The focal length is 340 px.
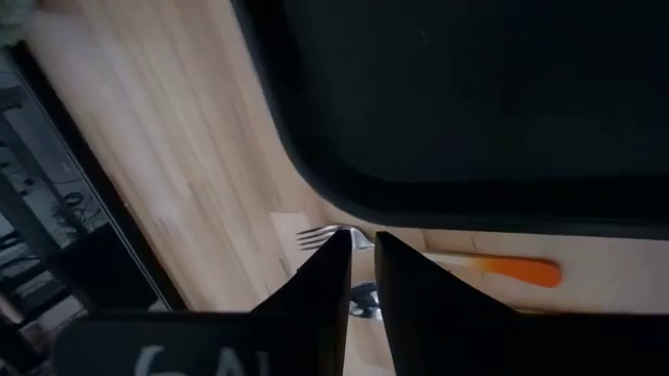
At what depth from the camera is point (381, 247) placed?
95mm

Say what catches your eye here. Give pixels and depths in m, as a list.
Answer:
- fork (313, 235): 0.268 m

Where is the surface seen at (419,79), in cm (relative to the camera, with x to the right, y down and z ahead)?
(4.1, -5.6, 16.8)

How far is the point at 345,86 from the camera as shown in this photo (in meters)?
0.189

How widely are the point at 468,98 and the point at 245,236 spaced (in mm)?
229

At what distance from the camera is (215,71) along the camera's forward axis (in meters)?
0.232

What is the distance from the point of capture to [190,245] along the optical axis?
0.371 m

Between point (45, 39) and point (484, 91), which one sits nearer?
point (484, 91)

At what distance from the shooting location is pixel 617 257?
0.556 ft

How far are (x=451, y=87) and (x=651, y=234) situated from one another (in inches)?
4.14

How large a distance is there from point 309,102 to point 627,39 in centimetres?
14.9

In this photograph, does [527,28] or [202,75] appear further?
[202,75]

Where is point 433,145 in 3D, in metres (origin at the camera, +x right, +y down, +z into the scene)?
(0.052, -0.025, 0.182)

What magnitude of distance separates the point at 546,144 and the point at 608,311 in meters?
0.107

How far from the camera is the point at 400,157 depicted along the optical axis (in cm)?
19.5

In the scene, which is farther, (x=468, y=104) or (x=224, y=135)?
(x=224, y=135)

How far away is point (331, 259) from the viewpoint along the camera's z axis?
0.081m

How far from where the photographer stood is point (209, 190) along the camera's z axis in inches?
11.97
